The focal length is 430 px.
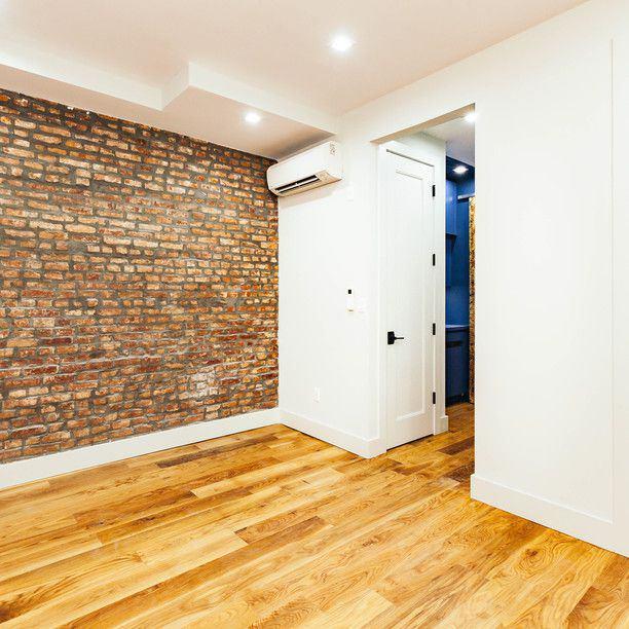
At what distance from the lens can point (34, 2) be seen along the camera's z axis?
2252 mm

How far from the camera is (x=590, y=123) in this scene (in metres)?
2.22

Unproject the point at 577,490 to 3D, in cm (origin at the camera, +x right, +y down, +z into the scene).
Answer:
(140, 94, 229)

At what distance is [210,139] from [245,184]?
51 cm

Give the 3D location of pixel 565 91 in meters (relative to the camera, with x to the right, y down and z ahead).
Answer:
(1.35, -1.20, 2.31)

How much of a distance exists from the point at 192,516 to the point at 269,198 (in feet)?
9.73

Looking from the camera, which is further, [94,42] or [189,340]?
[189,340]

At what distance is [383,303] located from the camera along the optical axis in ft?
11.6

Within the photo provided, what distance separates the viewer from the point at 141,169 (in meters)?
3.52

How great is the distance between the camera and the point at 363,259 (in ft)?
11.5

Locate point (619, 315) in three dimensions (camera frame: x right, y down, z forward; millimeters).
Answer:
(1507, 3, 2123)

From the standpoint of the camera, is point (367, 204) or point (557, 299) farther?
point (367, 204)

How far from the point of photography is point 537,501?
2432 mm

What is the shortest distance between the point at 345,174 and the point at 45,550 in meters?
3.24

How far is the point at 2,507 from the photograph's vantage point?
2672mm

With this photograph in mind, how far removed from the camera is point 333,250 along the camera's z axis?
3.78 m

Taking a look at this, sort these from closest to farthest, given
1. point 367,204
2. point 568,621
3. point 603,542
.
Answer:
1. point 568,621
2. point 603,542
3. point 367,204

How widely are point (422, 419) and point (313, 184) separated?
2.33 m

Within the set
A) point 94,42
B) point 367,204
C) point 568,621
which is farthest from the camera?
point 367,204

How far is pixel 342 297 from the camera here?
12.2ft

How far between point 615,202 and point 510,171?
1.99 ft

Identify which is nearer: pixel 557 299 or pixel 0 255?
pixel 557 299

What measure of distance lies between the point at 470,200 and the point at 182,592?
5.09 meters
